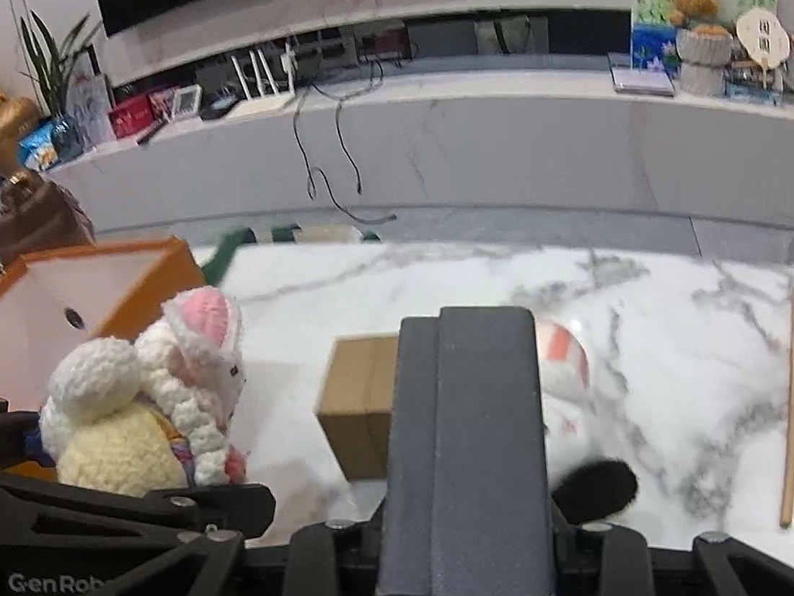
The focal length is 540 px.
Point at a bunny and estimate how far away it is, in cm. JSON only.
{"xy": [140, 421], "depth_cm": 14.2}
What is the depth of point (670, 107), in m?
1.08
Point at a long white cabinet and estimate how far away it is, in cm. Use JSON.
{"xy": [479, 147], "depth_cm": 125.0}
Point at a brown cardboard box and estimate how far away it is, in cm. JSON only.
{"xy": [355, 407], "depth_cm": 26.2}
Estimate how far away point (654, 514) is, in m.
0.27
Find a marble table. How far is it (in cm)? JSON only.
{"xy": [695, 335], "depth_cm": 36.2}
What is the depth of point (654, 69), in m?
1.22
